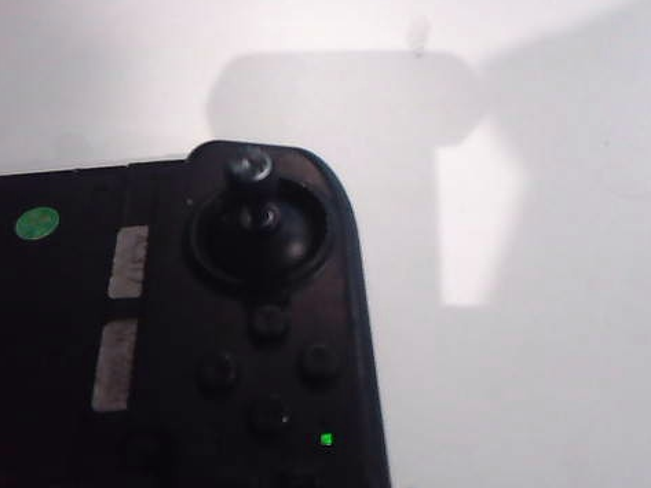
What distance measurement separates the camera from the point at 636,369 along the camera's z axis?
14.7cm

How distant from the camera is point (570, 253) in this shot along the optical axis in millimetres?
163

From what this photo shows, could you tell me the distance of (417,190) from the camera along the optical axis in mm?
176

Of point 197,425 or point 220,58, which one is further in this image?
point 220,58

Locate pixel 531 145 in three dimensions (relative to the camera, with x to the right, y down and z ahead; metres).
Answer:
(0.060, -0.029, 0.181)

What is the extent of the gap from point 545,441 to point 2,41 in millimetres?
208

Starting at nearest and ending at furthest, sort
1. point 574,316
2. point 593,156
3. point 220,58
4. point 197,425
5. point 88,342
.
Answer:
point 197,425, point 88,342, point 574,316, point 593,156, point 220,58

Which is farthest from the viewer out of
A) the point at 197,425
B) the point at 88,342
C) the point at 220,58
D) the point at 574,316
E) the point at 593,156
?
the point at 220,58

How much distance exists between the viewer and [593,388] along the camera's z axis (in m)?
0.15

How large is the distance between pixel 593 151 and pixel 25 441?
0.16 metres

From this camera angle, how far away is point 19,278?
0.14 m

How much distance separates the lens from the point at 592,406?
14.4 cm

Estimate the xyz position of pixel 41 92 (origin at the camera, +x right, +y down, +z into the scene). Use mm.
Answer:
(-90, -48, 201)

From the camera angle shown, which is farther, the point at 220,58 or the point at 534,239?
the point at 220,58

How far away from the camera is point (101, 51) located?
209mm

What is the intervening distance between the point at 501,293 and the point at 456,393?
0.096 feet

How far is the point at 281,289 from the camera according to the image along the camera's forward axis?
0.383 feet

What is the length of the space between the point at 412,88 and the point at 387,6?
0.04 m

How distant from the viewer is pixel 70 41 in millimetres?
212

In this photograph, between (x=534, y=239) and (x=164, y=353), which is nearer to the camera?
(x=164, y=353)

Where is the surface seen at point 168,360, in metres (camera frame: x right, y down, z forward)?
(-0.028, 0.021, 0.112)

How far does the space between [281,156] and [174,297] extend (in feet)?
0.13

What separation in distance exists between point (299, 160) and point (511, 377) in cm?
7.2
